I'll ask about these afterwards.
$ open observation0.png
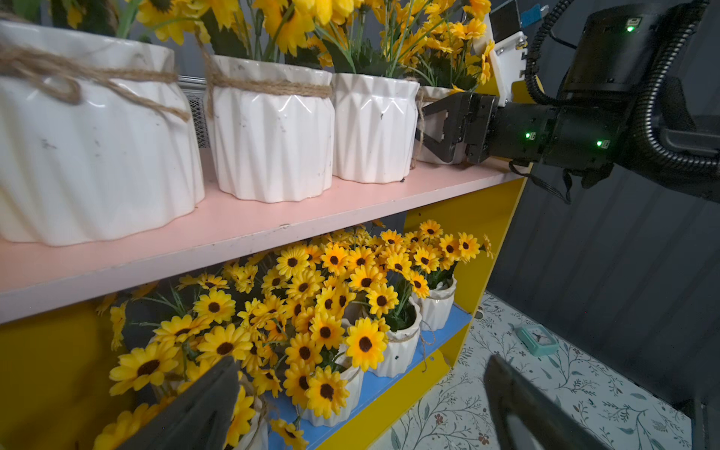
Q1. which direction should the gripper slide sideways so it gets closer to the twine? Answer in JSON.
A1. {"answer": "left"}

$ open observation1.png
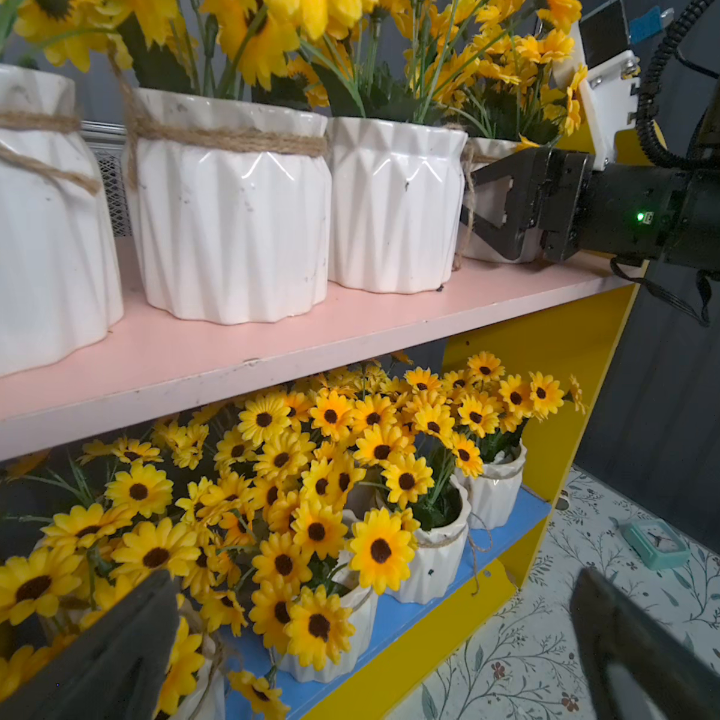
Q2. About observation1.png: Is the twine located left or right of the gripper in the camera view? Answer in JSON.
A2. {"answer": "left"}

